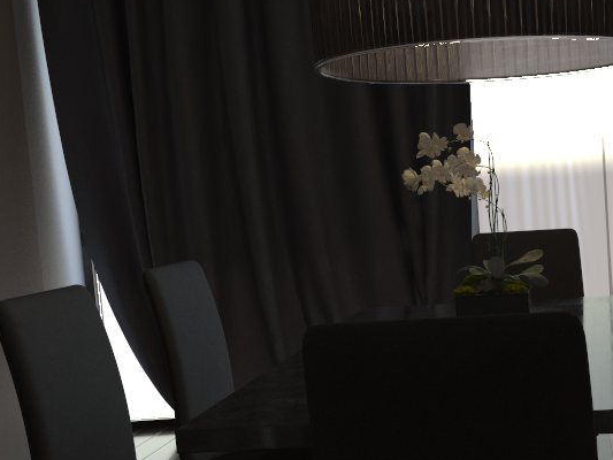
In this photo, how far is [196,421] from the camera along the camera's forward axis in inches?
70.5

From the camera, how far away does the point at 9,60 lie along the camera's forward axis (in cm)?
481

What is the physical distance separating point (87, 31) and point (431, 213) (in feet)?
6.03

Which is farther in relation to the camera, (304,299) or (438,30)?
(304,299)

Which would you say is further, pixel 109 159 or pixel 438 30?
pixel 109 159

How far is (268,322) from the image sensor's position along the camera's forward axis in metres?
4.86

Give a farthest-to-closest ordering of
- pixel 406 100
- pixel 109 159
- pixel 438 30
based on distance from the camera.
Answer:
pixel 109 159 → pixel 406 100 → pixel 438 30

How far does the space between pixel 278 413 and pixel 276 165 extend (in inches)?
130

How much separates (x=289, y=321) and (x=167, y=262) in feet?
2.06

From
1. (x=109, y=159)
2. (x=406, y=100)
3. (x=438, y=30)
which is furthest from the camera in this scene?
(x=109, y=159)

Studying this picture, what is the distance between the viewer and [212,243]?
16.3 ft

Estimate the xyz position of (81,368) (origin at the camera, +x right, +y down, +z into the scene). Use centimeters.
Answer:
(-46, 29, 226)

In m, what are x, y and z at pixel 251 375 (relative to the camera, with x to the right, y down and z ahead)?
(-0.26, 0.69, 4.93)

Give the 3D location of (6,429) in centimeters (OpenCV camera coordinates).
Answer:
(-121, 83, 446)

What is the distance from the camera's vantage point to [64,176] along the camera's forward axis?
527 cm

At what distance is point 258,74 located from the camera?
504 cm

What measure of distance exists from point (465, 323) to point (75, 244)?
13.9 ft

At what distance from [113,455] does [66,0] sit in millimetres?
3328

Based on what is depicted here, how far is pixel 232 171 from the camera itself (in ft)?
16.5

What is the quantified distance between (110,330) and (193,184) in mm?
994

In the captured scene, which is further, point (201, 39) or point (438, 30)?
point (201, 39)

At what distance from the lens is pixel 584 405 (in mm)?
1282

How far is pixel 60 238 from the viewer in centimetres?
515
